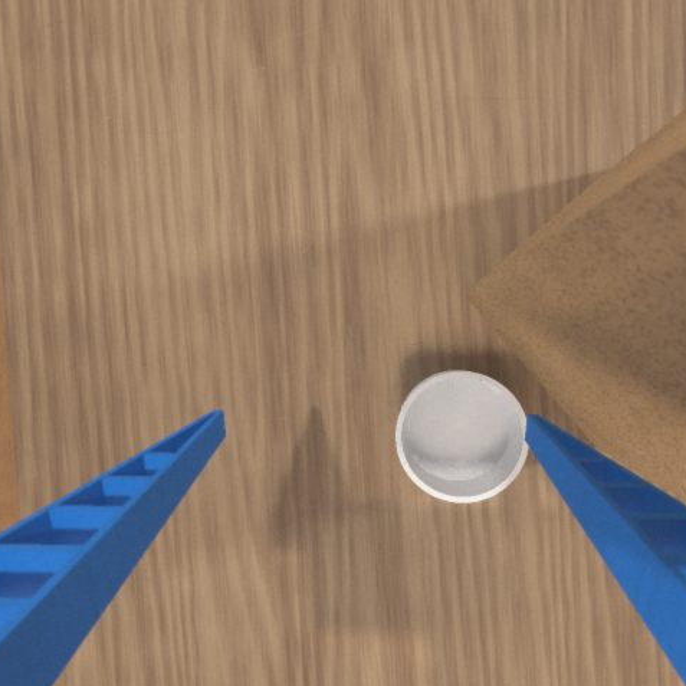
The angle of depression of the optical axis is 82 degrees.
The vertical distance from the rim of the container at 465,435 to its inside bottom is 2 centimeters.
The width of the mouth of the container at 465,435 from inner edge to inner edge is 6 centimeters.
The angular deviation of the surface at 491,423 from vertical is 90 degrees.
